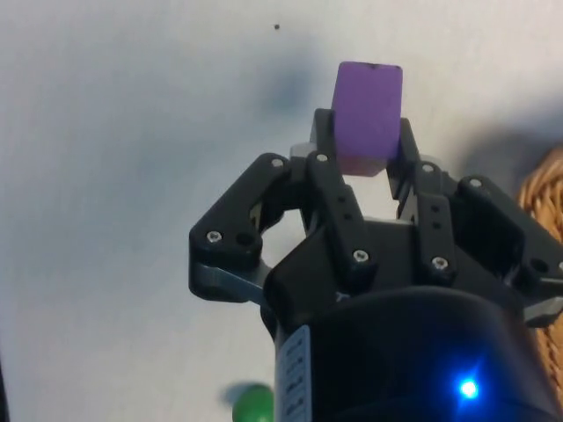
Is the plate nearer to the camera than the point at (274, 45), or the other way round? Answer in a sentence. I can't find the plate in this picture.
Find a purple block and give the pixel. (366, 115)
